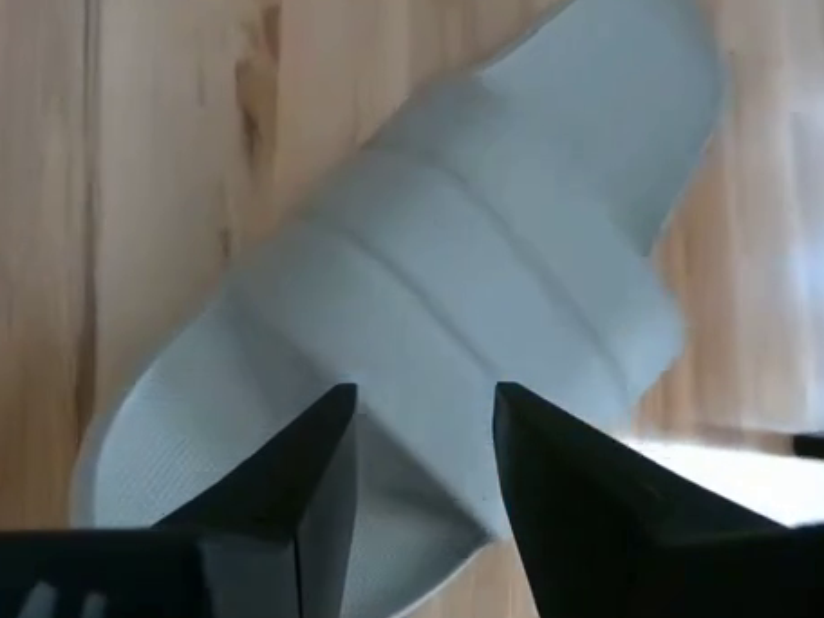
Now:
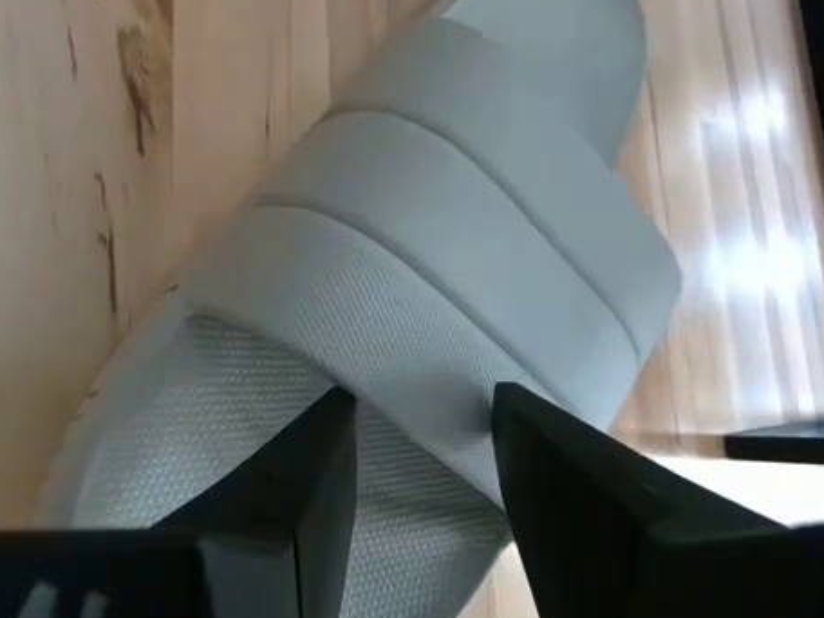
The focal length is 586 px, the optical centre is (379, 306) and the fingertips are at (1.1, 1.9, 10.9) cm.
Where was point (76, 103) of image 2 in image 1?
[202, 130]
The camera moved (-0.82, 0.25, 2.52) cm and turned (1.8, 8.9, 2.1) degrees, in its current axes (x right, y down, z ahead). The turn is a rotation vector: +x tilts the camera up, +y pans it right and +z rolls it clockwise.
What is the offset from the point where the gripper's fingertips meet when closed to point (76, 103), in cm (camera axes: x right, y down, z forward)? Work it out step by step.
Match in image 1: (202, 130)
Lens distortion: small
Without the rotation = (202, 130) rotated by (-1.8, -8.9, -2.1) degrees = (93, 148)
Parallax in y = 148 - 103 = 45 px
Pixels from centre = 148 - 306 = -158 px
Depth = (focal length * move down - pixels from centre * move ahead) / parallax = (586 * 0.25 - (-158) * 2.52) / 45 = (146.5 - (-398.16)) / 45 = 544.66 / 45 = 12.1 cm
Right of the camera = (x - centre x) * depth / focal length = (76 - 379) * 12.1 / 586 = -6.3 cm
Down from the camera = (y - centre y) * depth / focal length = (103 - 306) * 12.1 / 586 = -4.2 cm
From the fingertips = (right, down, depth) - fingertips = (-6.3, -4.2, 12.1) - (1.1, 1.9, 10.9) = (-7.4, -6.1, 1.2) cm
Between the fingers? no
